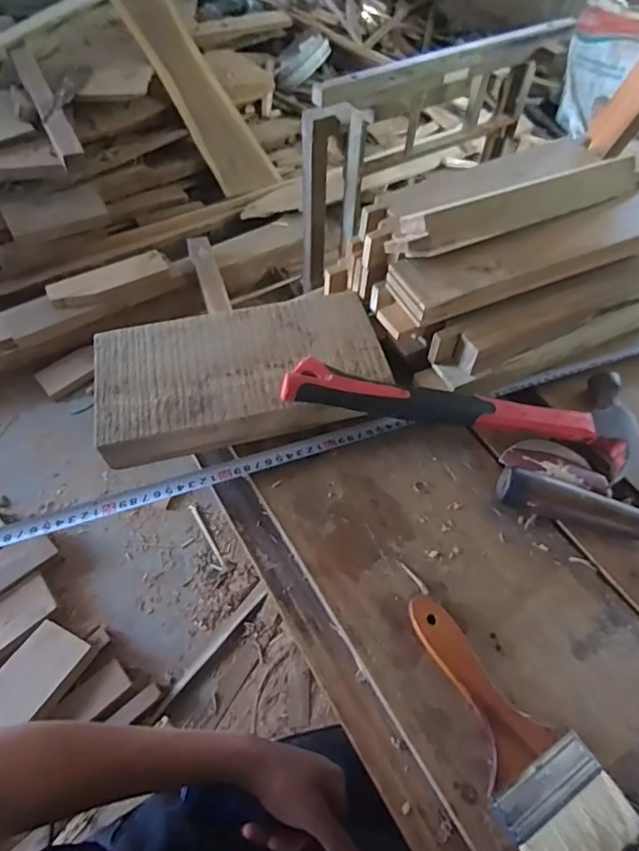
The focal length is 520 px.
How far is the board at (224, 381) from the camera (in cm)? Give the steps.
Endpoints: (94, 407), (382, 349)
Actual size ~ 28.2 cm
Size in pixels = sqrt((382 - 94)**2 + (407 - 349)**2) = 294 px
Distance = focal length * actual size / size in pixels = 520 * 28.2 / 294 = 49.9 cm
